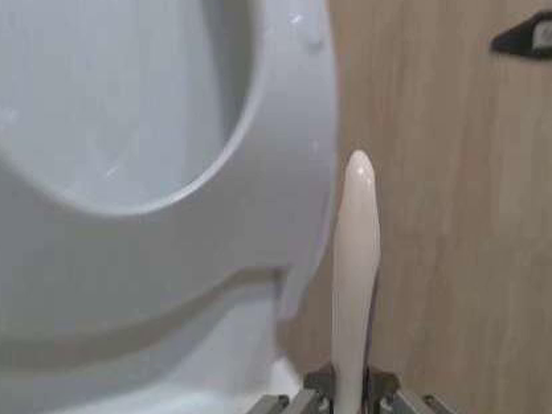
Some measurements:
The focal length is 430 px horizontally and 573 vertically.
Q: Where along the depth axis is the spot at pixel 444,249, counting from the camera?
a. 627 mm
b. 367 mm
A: a. 627 mm
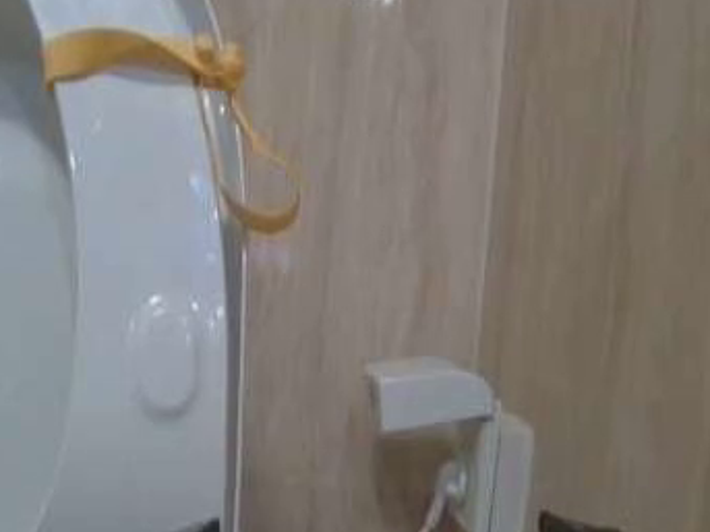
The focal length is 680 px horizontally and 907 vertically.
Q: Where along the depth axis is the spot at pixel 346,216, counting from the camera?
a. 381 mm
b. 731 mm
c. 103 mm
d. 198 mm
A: b. 731 mm
